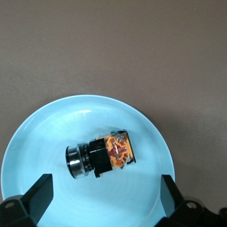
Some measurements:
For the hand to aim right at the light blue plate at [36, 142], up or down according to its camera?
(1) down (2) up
2
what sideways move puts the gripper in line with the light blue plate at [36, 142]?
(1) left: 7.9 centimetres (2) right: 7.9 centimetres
1
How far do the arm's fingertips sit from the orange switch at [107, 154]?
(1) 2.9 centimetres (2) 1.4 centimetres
1
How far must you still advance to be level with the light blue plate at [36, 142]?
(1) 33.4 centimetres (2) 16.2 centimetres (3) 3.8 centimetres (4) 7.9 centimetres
3
